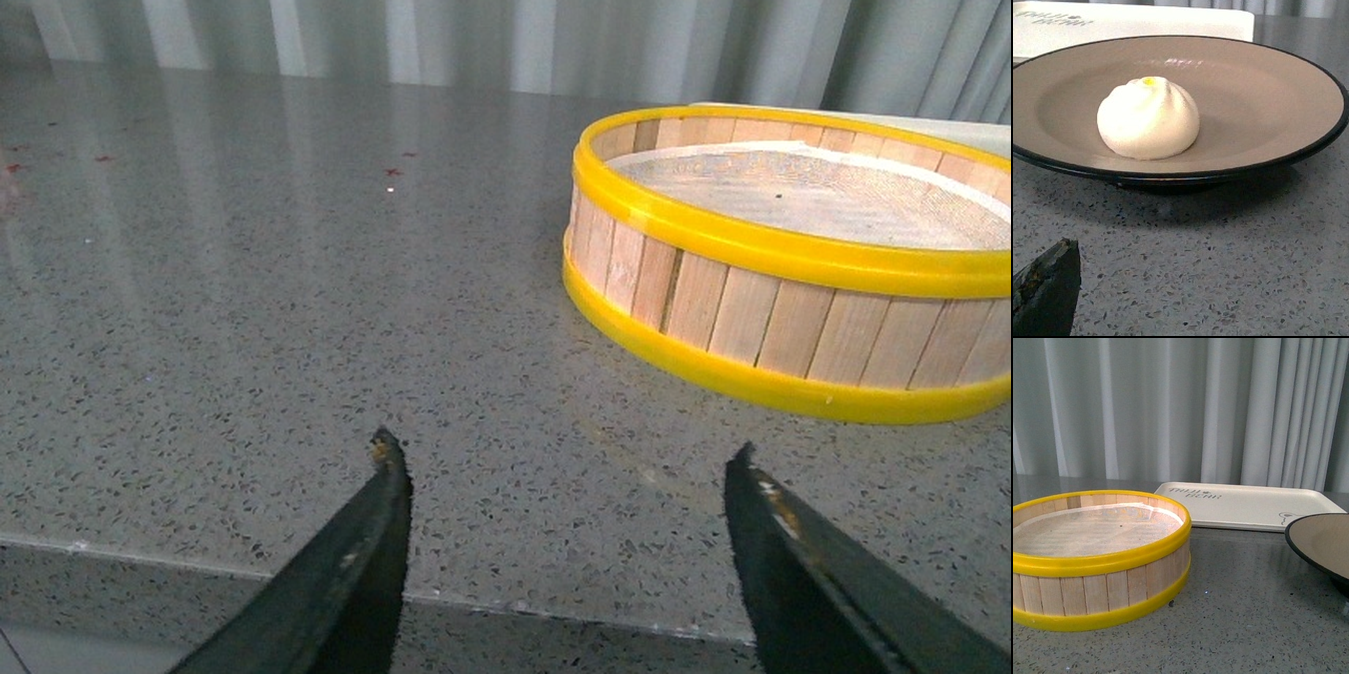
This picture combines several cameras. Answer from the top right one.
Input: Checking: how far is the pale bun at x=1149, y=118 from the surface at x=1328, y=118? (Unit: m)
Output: Looks like 0.098 meters.
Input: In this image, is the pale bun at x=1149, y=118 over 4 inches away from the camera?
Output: Yes.
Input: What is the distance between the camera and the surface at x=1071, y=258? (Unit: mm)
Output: 95 millimeters from the camera.
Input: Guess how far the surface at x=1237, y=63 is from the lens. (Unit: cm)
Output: Around 32.4 centimeters.
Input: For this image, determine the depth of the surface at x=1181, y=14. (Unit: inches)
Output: It's 25.0 inches away.
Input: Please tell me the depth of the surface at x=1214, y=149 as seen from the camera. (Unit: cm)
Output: It's roughly 24.8 centimeters from the lens.
